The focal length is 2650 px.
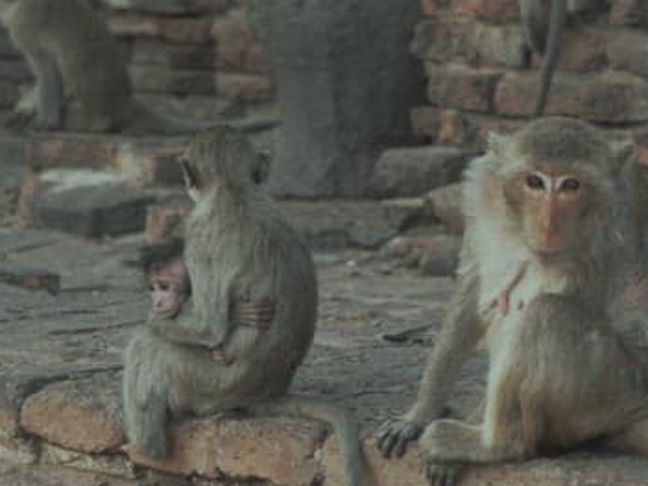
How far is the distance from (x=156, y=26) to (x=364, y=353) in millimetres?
7531

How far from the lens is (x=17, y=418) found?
21.1ft

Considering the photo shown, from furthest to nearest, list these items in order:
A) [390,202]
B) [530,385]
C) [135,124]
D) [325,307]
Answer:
[135,124] → [390,202] → [325,307] → [530,385]

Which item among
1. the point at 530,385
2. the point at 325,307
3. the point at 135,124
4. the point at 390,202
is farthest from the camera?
the point at 135,124

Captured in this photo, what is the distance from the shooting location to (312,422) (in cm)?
585

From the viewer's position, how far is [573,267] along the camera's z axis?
5.25 metres

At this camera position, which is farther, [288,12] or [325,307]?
[288,12]

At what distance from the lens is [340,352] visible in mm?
7024

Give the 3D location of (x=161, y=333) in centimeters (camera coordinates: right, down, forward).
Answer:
(-36, 20, 590)

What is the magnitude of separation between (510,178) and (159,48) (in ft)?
30.3

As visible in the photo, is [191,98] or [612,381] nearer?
[612,381]

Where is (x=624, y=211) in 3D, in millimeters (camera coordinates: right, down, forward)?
(599, -62, 5259)

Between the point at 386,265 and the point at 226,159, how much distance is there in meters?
3.58

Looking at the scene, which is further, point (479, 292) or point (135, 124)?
point (135, 124)

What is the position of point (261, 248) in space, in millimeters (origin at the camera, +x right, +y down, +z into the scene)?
(-138, 12, 5824)

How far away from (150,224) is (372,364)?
3693mm

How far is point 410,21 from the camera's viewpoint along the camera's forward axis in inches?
412

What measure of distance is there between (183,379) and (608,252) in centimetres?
117

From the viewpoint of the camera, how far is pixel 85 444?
6.27m

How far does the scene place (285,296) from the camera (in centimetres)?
583

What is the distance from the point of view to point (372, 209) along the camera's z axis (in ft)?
32.9

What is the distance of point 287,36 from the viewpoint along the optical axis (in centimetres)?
1050

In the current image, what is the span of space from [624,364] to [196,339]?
42.2 inches
